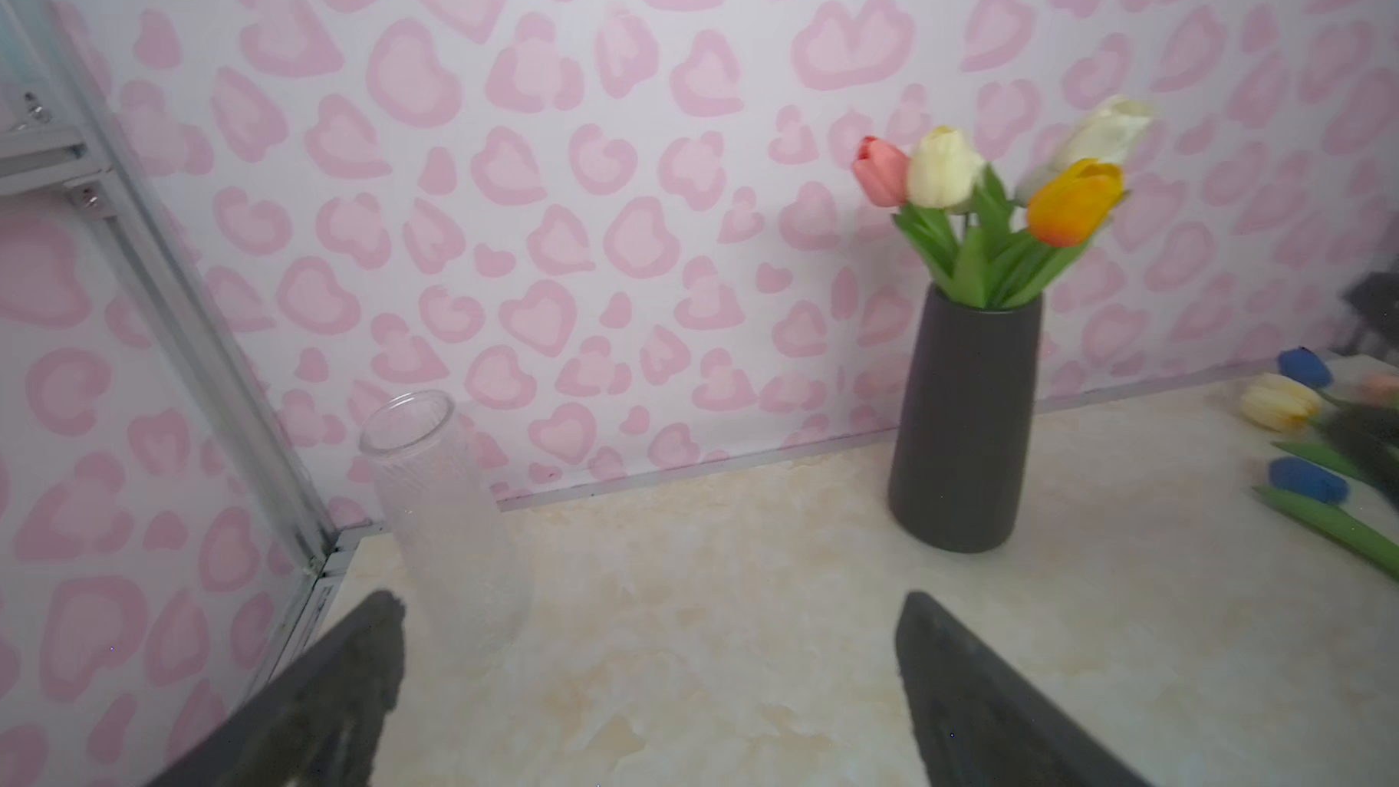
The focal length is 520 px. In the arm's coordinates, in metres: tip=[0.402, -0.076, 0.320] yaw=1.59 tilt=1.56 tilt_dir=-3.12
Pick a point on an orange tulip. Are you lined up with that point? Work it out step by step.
Orange tulip: at (1079, 197)
Where the gripper would land if lowered straight down: below the picture
Offset right in the picture ≈ 0.224 m
Offset up in the picture ≈ 0.195 m
Picture right, in the arm's axes = (cos(yaw), sin(yaw)) = (cos(1.59), sin(1.59)) = (-0.019, 1.000)
Picture up, in the arm's axes = (-sin(yaw), cos(yaw)) = (-1.000, -0.019)
Move = offset right × picture right + offset up × picture up = 0.224 × (-0.019, 1.000) + 0.195 × (-1.000, -0.019) = (-0.199, 0.220) m
New position = tip + move = (0.402, -0.076) + (-0.199, 0.220) = (0.203, 0.144) m
Distance to move = √((-0.199)² + 0.220²) = 0.297 m
Lined up (within 0.02 m)? 0.297 ≥ 0.02, so no
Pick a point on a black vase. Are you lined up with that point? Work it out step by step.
Black vase: at (956, 475)
Where the gripper would land if lowered straight down: below the picture
Offset right in the picture ≈ 0.226 m
Offset up in the picture ≈ 0.244 m
Picture right, in the arm's axes = (cos(yaw), sin(yaw)) = (cos(1.59), sin(1.59)) = (-0.019, 1.000)
Picture up, in the arm's axes = (-sin(yaw), cos(yaw)) = (-1.000, -0.019)
Move = offset right × picture right + offset up × picture up = 0.226 × (-0.019, 1.000) + 0.244 × (-1.000, -0.019) = (-0.248, 0.221) m
New position = tip + move = (0.402, -0.076) + (-0.248, 0.221) = (0.154, 0.145) m
Distance to move = √((-0.248)² + 0.221²) = 0.332 m
Lined up (within 0.02 m)? 0.332 ≥ 0.02, so no
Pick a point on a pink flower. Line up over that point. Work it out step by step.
Pink flower: at (880, 168)
Where the gripper would land if lowered straight down: below the picture
Offset right in the picture ≈ 0.158 m
Offset up in the picture ≈ 0.279 m
Picture right, in the arm's axes = (cos(yaw), sin(yaw)) = (cos(1.59), sin(1.59)) = (-0.019, 1.000)
Picture up, in the arm's axes = (-sin(yaw), cos(yaw)) = (-1.000, -0.019)
Move = offset right × picture right + offset up × picture up = 0.158 × (-0.019, 1.000) + 0.279 × (-1.000, -0.019) = (-0.282, 0.153) m
New position = tip + move = (0.402, -0.076) + (-0.282, 0.153) = (0.120, 0.077) m
Distance to move = √((-0.282)² + 0.153²) = 0.321 m
Lined up already (within 0.02 m)? 0.321 ≥ 0.02, so no
